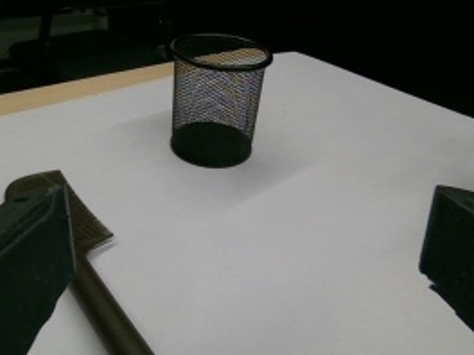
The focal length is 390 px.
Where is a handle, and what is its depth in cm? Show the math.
Position in the image: (128, 350)
Endpoints: (97, 333), (126, 315)
Size in pixels = sqrt((126 - 97)^2 + (333 - 315)^2) = 34 px
Actual size ≈ 1.7 cm
Distance = focal length * actual size / size in pixels = 390 * 1.7 / 34 = 19.5 cm
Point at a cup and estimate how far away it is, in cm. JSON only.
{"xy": [216, 90], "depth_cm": 32.5}
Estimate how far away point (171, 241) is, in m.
0.289
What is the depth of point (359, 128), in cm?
47.7
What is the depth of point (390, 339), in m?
0.242
